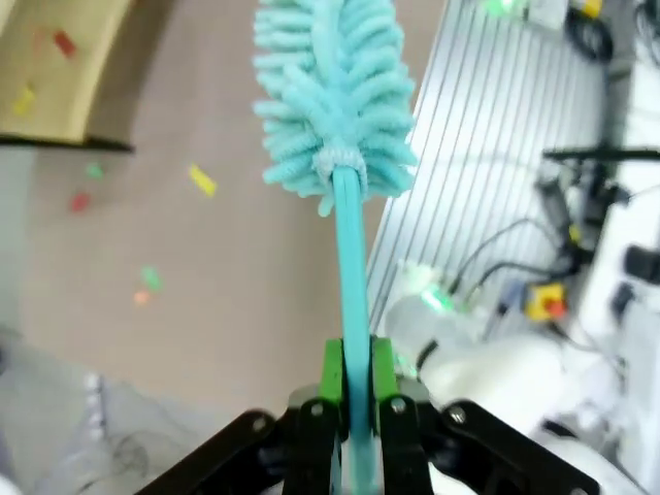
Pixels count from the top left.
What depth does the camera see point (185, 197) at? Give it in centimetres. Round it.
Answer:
52 cm
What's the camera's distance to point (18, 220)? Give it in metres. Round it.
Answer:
1.30 m
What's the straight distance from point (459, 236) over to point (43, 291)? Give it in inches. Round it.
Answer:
32 in
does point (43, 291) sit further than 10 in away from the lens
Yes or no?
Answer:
Yes
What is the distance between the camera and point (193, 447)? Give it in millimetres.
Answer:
1616 mm
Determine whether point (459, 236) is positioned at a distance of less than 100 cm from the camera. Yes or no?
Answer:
Yes
